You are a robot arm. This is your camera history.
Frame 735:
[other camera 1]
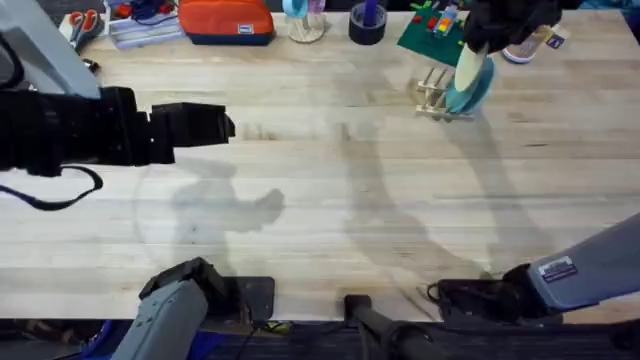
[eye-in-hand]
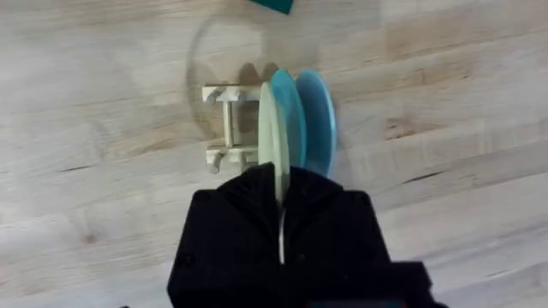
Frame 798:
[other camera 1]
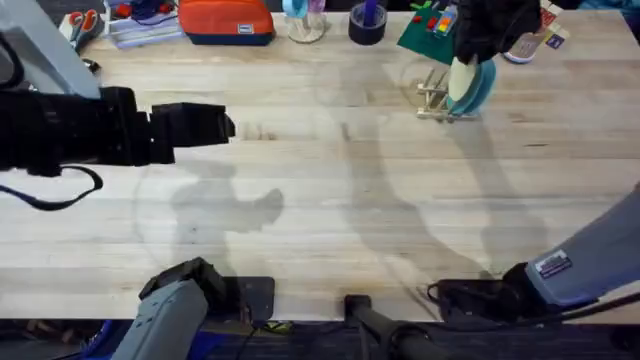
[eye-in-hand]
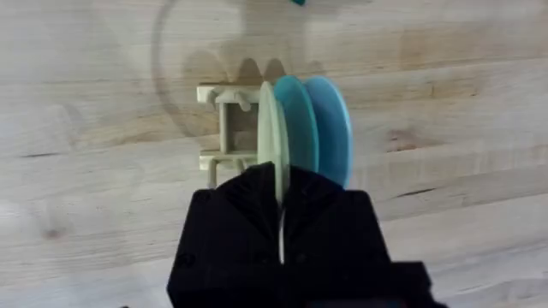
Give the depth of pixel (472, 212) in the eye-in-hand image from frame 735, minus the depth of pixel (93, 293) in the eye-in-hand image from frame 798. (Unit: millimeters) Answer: 71 millimetres.
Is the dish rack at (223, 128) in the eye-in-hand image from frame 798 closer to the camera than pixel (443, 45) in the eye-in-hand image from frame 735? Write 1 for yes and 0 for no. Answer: 1
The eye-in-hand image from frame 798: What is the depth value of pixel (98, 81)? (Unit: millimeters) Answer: ~284 millimetres.
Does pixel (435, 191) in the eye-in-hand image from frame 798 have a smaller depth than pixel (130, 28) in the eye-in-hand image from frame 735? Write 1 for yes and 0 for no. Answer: 0
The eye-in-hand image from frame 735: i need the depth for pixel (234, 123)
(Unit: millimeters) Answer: ~351 millimetres.
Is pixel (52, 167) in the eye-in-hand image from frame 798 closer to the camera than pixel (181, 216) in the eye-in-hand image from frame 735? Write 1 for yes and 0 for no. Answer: 1
